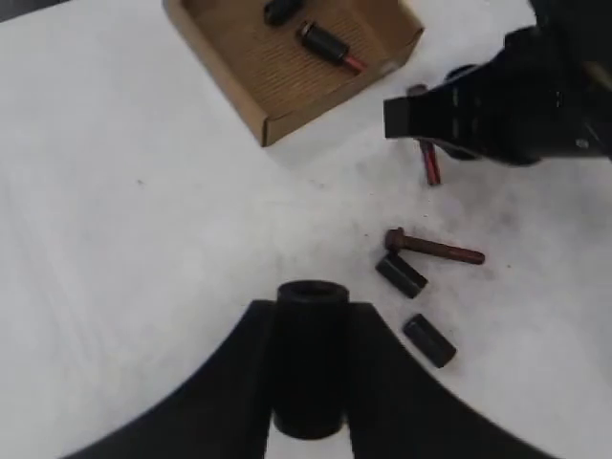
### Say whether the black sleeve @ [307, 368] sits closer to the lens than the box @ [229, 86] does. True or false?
true

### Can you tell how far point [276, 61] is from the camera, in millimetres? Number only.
389

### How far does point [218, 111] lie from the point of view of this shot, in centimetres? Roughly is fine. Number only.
37

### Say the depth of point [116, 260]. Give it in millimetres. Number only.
317

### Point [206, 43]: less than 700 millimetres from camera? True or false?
true

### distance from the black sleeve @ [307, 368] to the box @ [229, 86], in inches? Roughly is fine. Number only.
11

